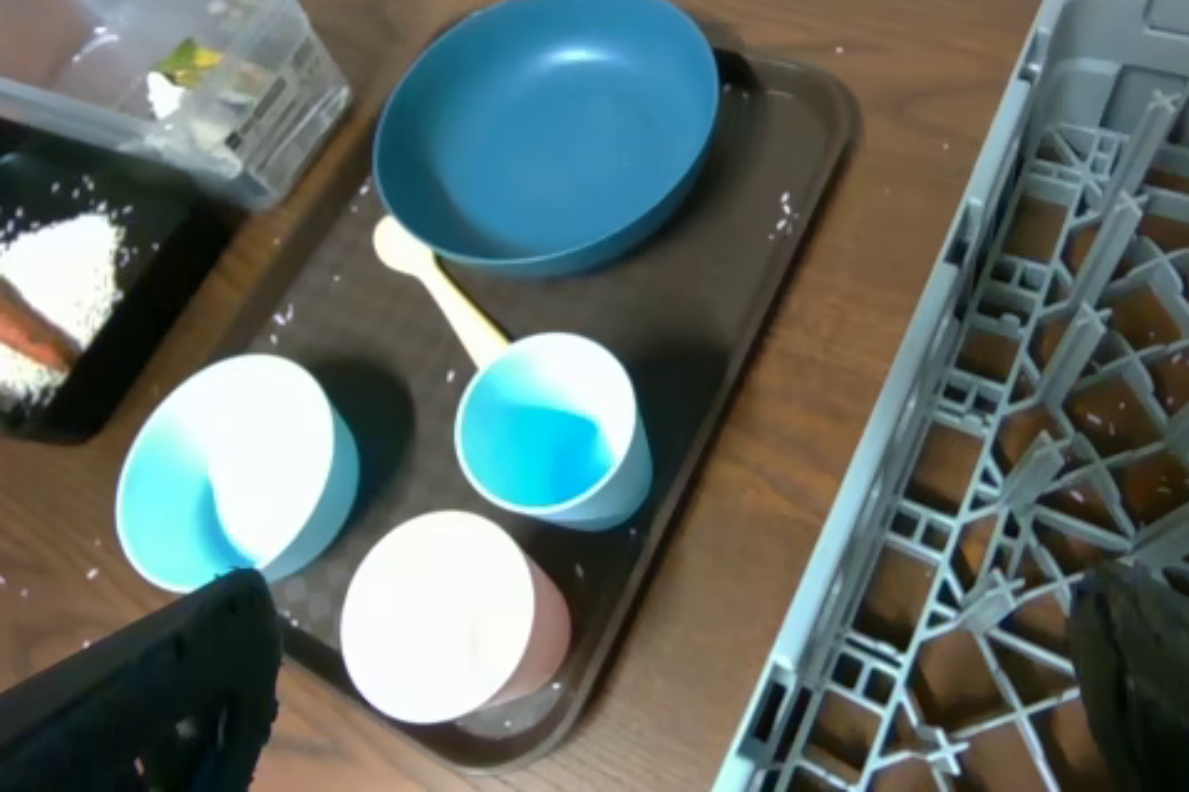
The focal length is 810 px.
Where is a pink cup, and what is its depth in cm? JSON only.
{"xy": [453, 619], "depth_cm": 30.4}
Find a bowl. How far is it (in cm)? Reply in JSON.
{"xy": [237, 480], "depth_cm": 44.5}
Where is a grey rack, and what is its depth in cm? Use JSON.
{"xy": [1170, 403], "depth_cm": 35.1}
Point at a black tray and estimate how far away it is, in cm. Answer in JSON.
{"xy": [673, 306], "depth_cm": 43.6}
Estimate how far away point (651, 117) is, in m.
0.49
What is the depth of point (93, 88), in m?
0.63
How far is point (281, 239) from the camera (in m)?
0.52
